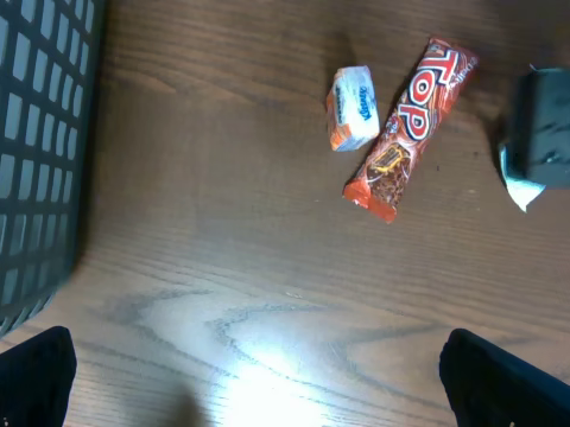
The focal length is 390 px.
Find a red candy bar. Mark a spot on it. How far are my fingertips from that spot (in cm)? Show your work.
Where the fingertips would meet: pixel (251, 350), depth ≈ 9.5 cm
Red candy bar: pixel (374, 189), depth ≈ 34.0 cm
Forward = object depth − fingertip depth = 34.0 − 9.5 = 24.5 cm
Right of the fingertips ≈ 10.6 cm
Down from the fingertips ≈ -5.6 cm
Straight-line distance = √(forward² + right² + down²) = √(24.5² + 10.6² + (-5.6)²) = 27.3 cm
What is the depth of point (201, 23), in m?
0.37
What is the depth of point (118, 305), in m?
0.37
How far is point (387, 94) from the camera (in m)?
0.36
